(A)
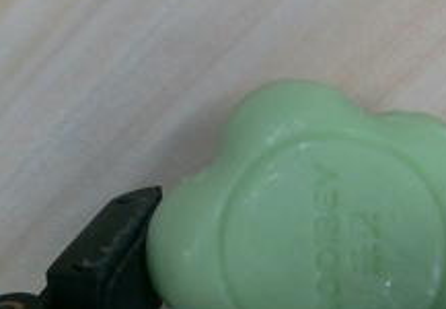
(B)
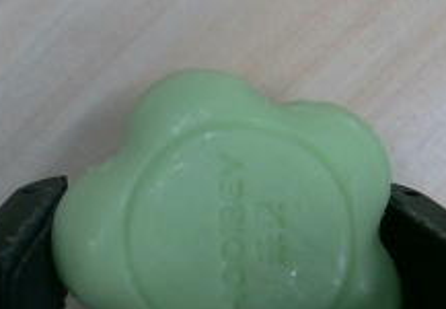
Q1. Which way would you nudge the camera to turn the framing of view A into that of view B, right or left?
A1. right

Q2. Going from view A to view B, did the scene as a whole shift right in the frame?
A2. no

